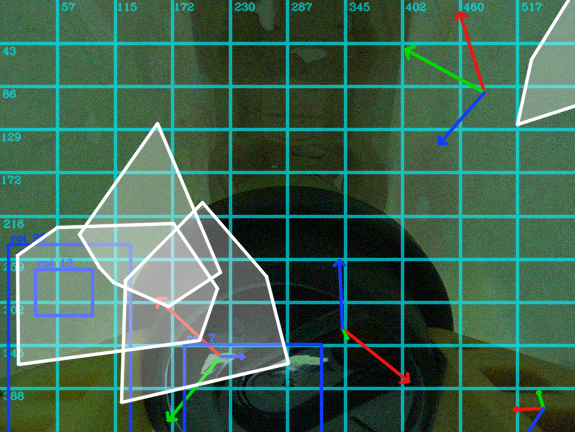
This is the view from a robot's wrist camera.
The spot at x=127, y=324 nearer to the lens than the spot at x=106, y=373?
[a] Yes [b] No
b
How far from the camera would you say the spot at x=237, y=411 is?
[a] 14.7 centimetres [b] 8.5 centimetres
b
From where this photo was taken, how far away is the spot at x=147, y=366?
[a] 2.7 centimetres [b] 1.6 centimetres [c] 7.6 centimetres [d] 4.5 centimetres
c
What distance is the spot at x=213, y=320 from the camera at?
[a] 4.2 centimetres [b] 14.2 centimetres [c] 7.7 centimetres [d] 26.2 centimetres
c
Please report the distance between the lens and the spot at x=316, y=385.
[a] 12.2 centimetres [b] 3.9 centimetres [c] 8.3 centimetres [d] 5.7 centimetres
c
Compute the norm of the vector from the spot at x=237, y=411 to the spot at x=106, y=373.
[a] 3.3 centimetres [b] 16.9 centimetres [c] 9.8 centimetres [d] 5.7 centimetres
a
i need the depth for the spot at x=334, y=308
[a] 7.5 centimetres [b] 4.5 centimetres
a
